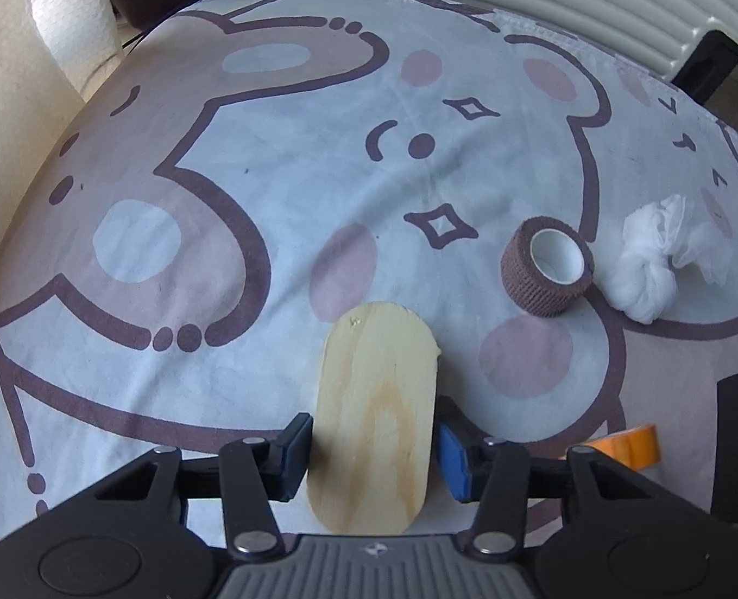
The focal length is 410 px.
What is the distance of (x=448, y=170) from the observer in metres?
0.218

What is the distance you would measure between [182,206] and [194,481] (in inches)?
6.39

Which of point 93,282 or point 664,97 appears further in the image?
point 664,97

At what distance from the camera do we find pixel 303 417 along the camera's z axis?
0.457 feet

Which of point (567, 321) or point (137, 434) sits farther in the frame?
point (567, 321)

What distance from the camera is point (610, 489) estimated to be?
0.076 m

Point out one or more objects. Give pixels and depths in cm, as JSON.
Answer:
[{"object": "cartoon-printed cloth", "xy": [278, 162], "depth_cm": 21.6}, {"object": "orange-capped roll", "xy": [628, 447], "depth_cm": 12.7}, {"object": "crumpled white tissue", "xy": [653, 271], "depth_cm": 17.2}, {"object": "brown bandage roll", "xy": [547, 272], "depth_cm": 17.8}, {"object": "rounded wooden block", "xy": [376, 416], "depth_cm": 13.9}]

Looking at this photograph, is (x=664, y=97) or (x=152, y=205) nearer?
(x=152, y=205)

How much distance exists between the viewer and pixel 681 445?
16.6 cm

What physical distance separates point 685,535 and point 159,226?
24.4cm

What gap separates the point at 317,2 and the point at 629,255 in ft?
1.048

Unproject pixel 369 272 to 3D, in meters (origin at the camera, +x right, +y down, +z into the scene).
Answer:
(0.000, -0.013, 0.192)

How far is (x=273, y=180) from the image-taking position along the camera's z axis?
0.211 m

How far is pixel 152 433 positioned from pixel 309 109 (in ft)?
0.671

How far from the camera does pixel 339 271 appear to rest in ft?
0.628

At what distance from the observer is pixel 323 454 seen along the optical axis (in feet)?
0.443

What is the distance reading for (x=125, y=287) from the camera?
7.30 inches

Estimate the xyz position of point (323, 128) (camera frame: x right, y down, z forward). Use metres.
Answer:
(-0.027, -0.103, 0.228)
